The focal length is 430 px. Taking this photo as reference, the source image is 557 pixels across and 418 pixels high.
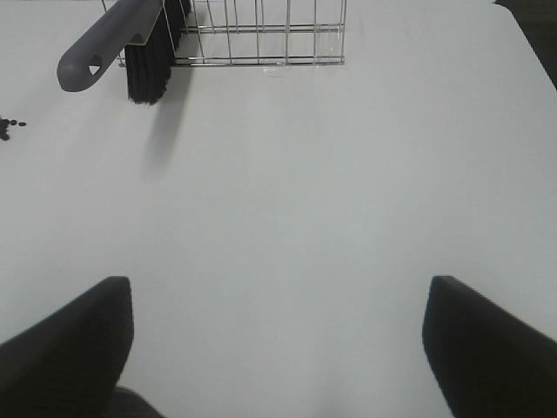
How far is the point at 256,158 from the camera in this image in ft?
1.561

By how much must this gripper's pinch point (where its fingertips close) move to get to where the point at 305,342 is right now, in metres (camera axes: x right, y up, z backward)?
(0.021, -0.087, -0.227)

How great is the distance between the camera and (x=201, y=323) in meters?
0.359

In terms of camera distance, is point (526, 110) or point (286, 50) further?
point (286, 50)

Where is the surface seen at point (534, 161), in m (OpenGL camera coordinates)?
(0.269, 0.034, -0.463)

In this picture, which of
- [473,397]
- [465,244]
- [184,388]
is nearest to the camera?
[473,397]

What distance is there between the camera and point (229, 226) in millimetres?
419

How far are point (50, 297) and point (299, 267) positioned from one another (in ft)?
0.712

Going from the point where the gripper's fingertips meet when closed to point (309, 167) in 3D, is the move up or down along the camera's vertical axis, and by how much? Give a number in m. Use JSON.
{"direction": "up", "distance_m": 0.060}

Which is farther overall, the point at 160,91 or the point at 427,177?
the point at 160,91

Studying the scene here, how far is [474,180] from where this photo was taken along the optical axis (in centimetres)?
44.8

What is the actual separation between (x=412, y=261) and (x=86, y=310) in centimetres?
33.9

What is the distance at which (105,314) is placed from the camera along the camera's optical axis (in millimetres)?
101

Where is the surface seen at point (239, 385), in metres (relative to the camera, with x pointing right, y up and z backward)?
(-0.029, -0.143, -0.329)

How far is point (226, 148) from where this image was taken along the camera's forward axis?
1.595ft

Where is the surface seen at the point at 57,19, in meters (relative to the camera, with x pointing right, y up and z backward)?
(-0.333, 0.262, -0.661)

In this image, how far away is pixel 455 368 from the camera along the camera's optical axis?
10.3 cm

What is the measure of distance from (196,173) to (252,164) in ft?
0.201

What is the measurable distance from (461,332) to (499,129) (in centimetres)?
45.8

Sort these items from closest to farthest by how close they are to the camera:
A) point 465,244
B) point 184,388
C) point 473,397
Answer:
point 473,397
point 184,388
point 465,244

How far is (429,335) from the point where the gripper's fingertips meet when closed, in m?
0.041

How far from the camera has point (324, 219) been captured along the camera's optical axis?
1.386 feet

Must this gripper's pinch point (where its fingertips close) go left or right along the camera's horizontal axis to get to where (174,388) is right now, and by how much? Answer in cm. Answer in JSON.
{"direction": "left", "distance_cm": 7.8}

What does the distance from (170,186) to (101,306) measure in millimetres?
363

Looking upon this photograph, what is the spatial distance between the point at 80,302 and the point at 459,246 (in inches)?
14.50

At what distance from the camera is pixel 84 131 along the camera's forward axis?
50.8 centimetres

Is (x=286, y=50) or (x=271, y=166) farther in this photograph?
(x=286, y=50)
